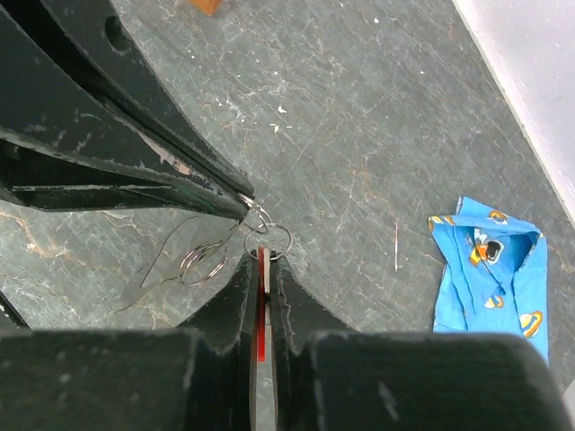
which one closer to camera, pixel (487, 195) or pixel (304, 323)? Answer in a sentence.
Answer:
Checking pixel (487, 195) against pixel (304, 323), the one with less depth is pixel (304, 323).
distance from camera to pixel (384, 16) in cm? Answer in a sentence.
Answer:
The distance from the camera to pixel (384, 16) is 54.6 cm.
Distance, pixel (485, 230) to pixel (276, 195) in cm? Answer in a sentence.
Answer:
Measured in 3D, the distance from pixel (485, 230) to pixel (276, 195) is 30.7 cm.
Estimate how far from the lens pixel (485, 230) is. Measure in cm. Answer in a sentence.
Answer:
In this image, the depth of pixel (485, 230) is roughly 55.2 cm.
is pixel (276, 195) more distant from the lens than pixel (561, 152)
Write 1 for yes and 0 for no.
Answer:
0
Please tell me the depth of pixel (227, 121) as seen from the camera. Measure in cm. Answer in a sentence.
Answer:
The camera is separated from pixel (227, 121) by 44.4 cm.
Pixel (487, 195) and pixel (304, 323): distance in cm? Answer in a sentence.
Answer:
The segment joining pixel (487, 195) and pixel (304, 323) has a length of 59.3 cm.
